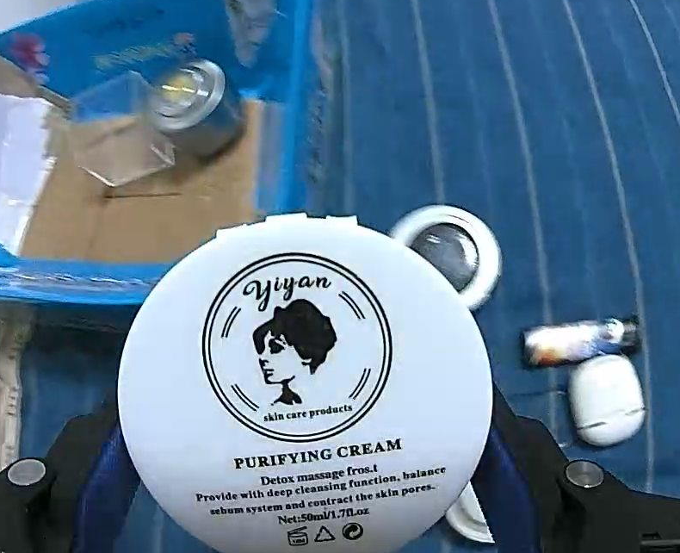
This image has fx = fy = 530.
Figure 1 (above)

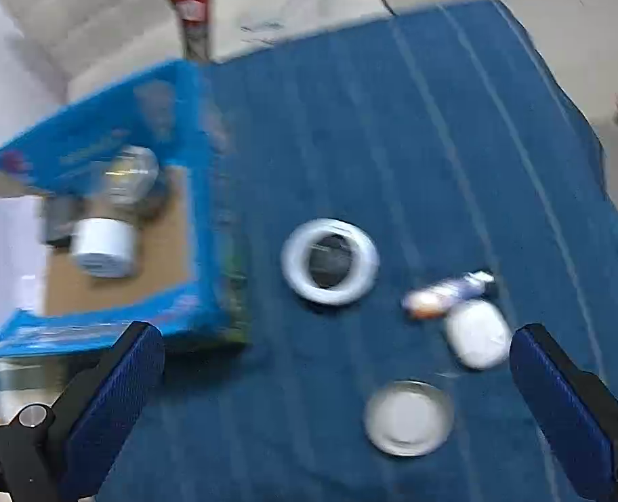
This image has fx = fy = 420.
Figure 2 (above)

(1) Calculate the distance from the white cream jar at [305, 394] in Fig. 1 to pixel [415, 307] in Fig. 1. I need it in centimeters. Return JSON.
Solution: {"estimate_cm": 2}
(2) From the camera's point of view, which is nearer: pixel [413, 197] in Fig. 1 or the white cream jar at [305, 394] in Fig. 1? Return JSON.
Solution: {"estimate": "white cream jar at [305, 394] in Fig. 1"}
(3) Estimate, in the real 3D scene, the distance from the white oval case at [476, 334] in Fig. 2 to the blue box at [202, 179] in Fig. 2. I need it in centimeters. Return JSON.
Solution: {"estimate_cm": 26}
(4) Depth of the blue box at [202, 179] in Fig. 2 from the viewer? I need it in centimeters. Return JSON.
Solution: {"estimate_cm": 32}
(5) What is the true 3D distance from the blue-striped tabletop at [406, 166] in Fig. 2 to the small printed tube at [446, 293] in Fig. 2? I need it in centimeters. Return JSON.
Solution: {"estimate_cm": 13}
